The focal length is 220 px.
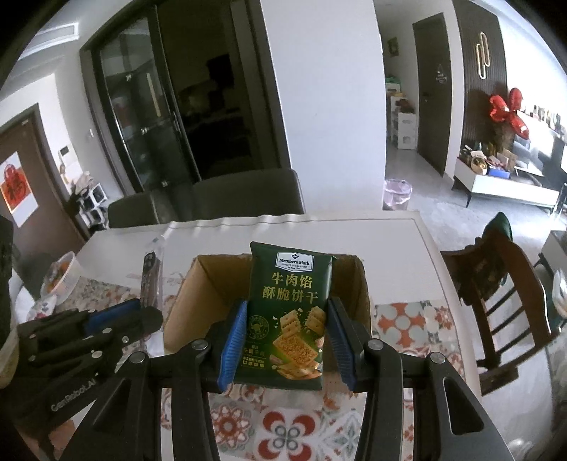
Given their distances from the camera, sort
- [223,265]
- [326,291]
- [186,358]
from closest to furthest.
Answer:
1. [186,358]
2. [326,291]
3. [223,265]

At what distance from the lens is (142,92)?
41.28 inches

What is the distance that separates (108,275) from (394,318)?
807 millimetres

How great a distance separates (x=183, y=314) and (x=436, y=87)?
10.244ft

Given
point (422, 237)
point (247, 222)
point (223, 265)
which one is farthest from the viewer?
point (247, 222)

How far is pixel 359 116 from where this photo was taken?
1008 mm

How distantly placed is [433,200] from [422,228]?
171.8 cm

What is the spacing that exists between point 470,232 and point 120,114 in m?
3.049

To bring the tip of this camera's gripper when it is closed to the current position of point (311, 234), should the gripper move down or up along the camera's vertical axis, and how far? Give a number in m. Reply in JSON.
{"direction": "up", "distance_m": 0.061}

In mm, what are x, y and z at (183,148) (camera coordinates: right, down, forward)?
(-746, -695, 1342)

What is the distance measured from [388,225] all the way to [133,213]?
918 millimetres

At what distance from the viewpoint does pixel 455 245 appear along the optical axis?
4.257 ft

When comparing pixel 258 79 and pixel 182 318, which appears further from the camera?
pixel 258 79

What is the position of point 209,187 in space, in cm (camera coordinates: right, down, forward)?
(-24.2, -18.0, 64.4)

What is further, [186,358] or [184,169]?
[184,169]

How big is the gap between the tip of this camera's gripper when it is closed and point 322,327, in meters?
0.028

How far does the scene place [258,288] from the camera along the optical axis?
0.116m

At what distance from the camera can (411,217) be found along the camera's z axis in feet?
1.701

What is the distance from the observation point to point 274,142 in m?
1.291

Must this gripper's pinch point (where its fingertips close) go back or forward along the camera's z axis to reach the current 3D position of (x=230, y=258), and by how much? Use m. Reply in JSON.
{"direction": "forward", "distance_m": 0.161}

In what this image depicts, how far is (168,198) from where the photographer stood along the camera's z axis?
169.0 cm

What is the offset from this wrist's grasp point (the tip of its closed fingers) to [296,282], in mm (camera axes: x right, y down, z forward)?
(4, -16, -14)

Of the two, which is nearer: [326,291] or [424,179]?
[326,291]

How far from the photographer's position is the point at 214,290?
0.343 meters

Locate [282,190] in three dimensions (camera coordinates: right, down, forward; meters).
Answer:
(-0.012, -0.156, 0.616)

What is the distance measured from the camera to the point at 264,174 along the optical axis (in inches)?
24.22

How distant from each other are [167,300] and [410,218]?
0.642 meters
